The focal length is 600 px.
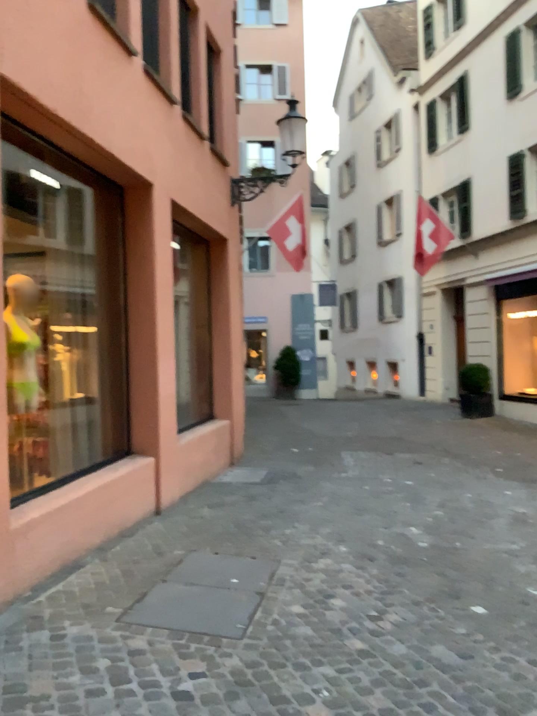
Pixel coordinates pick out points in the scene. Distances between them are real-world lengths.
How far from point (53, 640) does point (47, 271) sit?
8.96ft

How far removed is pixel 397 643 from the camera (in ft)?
10.4

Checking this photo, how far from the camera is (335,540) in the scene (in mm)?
4754

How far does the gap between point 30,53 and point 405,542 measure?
4360 millimetres

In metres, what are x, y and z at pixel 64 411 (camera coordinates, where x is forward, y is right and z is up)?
(4.79, -1.62, -0.49)

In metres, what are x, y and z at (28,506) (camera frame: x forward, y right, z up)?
(3.51, -1.40, -0.91)

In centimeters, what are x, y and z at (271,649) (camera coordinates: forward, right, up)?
(300, 2, -149)

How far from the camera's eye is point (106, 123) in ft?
15.8

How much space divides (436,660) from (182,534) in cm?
225

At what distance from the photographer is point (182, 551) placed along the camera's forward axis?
4344mm

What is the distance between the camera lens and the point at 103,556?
415 centimetres

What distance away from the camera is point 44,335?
15.1 ft

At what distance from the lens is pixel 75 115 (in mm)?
4277

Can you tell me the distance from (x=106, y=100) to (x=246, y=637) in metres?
4.10

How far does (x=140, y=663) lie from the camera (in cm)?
278

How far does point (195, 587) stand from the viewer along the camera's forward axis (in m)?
3.75
